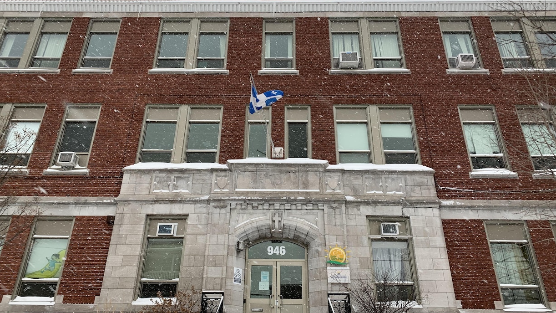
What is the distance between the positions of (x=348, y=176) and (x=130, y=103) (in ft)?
24.6

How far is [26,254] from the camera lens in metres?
10.8

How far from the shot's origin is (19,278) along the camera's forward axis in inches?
416

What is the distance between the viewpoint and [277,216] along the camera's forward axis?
35.3 feet

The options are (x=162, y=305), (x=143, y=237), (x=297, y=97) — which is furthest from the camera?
(x=297, y=97)

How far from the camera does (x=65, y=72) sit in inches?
527

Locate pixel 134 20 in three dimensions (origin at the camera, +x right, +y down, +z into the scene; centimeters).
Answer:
(-532, -506, 1431)

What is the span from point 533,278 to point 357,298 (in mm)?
4921

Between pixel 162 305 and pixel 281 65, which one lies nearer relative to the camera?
pixel 162 305

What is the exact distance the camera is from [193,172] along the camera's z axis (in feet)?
37.5

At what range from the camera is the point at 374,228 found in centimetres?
1088

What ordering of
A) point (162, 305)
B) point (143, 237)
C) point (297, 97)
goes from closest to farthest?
point (162, 305)
point (143, 237)
point (297, 97)

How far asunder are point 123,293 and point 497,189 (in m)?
10.9

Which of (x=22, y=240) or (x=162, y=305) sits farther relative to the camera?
(x=22, y=240)

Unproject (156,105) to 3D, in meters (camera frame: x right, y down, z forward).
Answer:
(-4.04, -1.71, 12.82)

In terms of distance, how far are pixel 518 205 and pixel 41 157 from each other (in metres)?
14.3

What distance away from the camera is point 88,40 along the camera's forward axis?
46.4ft

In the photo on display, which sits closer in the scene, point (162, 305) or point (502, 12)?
point (162, 305)

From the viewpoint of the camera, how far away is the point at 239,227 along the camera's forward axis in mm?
10667

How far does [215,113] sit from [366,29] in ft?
20.8

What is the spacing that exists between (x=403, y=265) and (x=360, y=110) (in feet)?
16.6

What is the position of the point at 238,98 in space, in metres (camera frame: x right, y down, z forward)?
(-1.32, -1.93, 12.88)

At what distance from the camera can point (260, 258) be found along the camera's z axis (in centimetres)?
1086
